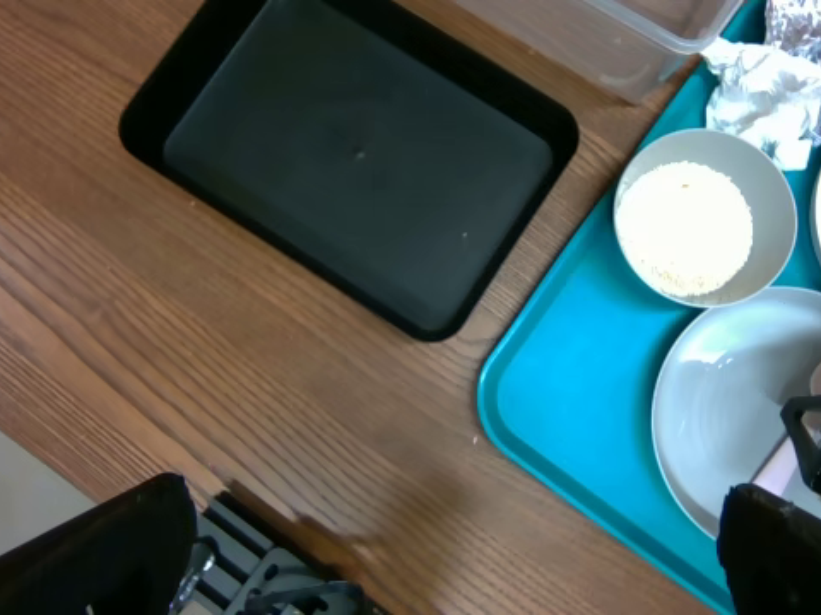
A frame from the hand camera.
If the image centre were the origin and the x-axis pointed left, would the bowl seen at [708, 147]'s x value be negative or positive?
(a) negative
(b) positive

(a)

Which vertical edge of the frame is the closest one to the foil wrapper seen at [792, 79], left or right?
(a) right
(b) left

(a)

